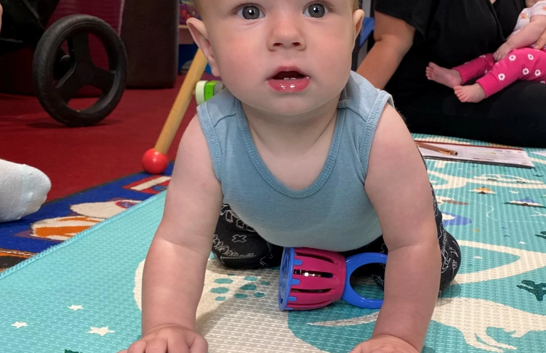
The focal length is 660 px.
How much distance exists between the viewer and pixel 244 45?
20.0 inches

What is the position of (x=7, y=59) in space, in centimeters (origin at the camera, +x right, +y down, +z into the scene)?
(-94, -41, 237)

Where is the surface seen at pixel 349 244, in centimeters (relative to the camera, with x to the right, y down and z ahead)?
(8, 7, 67)

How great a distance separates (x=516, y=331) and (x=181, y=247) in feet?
1.06

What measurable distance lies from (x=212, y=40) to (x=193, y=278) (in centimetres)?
20

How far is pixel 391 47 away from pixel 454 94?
0.75 feet

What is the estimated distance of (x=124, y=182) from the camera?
1.22 m

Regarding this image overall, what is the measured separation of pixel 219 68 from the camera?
54 centimetres

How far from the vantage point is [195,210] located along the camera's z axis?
579 mm

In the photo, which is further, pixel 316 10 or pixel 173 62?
pixel 173 62

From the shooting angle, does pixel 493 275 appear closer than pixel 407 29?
Yes

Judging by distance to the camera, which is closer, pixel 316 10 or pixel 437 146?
pixel 316 10

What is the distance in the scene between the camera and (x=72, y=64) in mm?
1683

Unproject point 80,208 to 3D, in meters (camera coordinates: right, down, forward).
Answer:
(-0.29, 0.05, 1.04)

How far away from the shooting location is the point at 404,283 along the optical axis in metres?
0.56

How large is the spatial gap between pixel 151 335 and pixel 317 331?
6.7 inches

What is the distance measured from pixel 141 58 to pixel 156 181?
1656 millimetres

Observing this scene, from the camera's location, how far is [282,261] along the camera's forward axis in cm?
70

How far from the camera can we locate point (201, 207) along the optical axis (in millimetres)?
582

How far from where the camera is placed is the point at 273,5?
1.65 feet

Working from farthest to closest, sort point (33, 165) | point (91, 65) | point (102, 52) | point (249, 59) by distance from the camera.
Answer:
point (102, 52) > point (91, 65) > point (33, 165) > point (249, 59)

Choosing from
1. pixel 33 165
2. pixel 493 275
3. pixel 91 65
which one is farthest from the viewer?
pixel 91 65

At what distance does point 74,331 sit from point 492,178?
903mm
